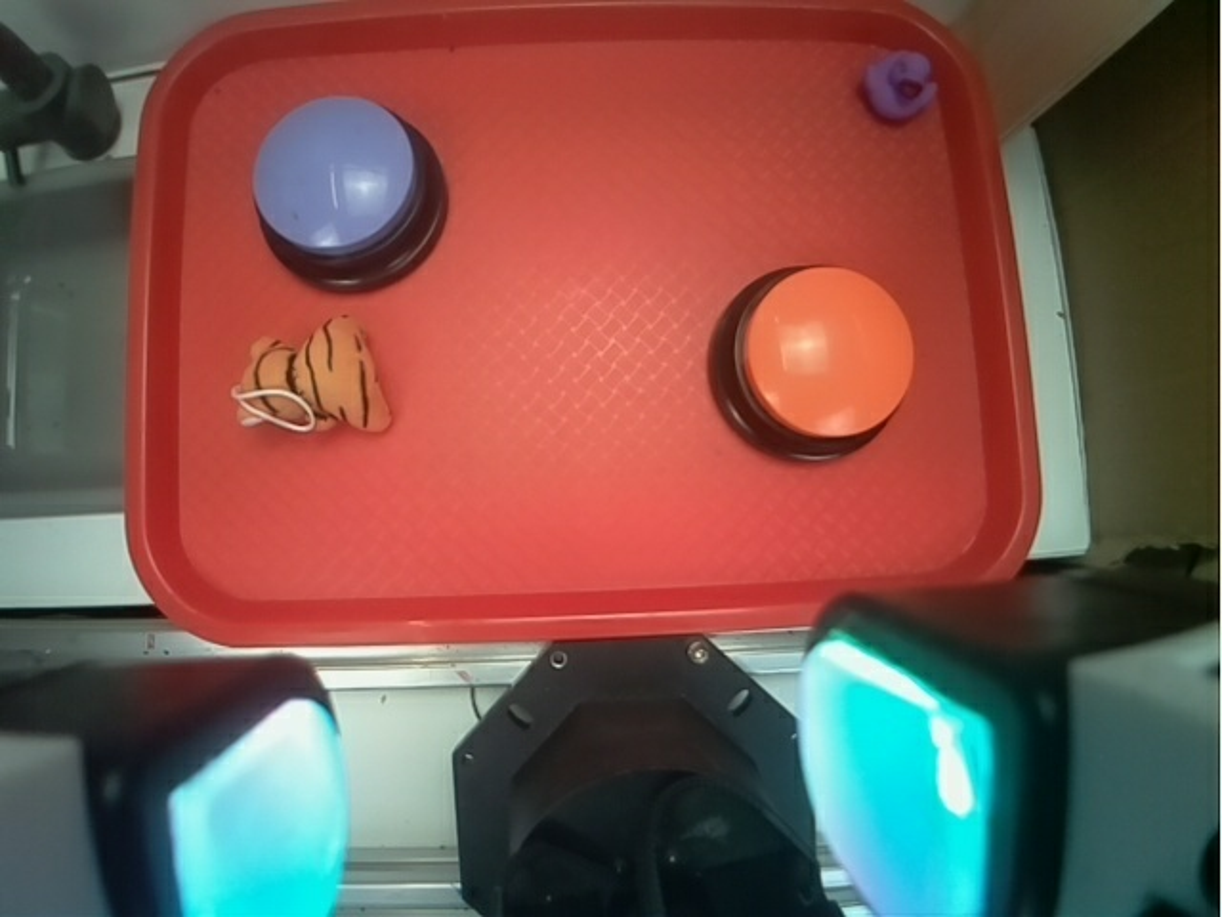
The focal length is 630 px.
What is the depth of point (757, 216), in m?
0.299
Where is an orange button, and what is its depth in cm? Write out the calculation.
Position in the image: (829, 339)
Edges: (828, 268), (828, 436)
Span in the image = 436 − 268 = 168 px
Actual span ≈ 7.1 cm
Depth = focal length × actual span ÷ span in the image = 630 × 7.1 ÷ 168 = 26.6 cm
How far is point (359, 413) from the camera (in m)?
0.270
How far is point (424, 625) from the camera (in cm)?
27.2
